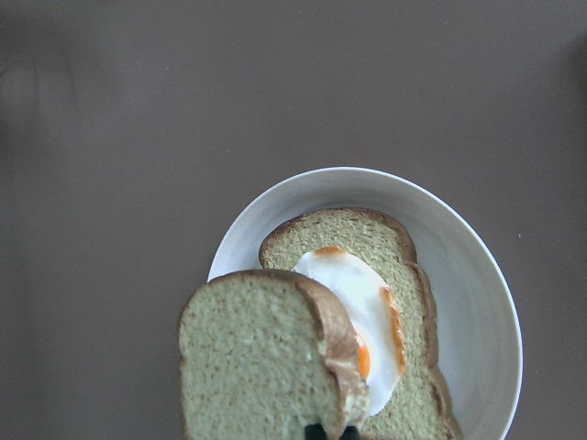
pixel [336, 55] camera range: 29.3 cm
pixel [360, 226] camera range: 25.4 cm
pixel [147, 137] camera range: 38.3 cm
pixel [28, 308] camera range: 47.7 cm
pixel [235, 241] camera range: 29.0 cm
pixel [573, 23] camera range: 22.5 cm
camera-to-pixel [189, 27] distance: 35.8 cm
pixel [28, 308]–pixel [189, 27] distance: 35.8 cm
